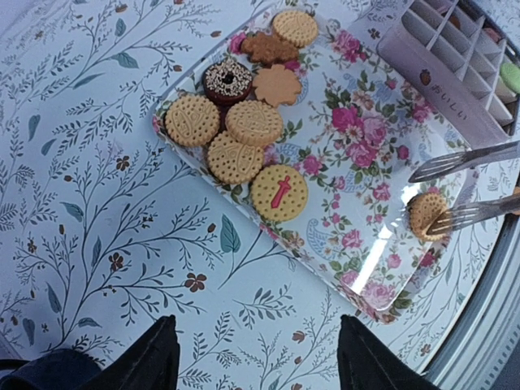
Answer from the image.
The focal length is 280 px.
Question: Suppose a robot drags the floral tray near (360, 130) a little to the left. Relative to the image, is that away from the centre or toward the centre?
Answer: Toward the centre

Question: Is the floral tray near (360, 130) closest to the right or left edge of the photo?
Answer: Right

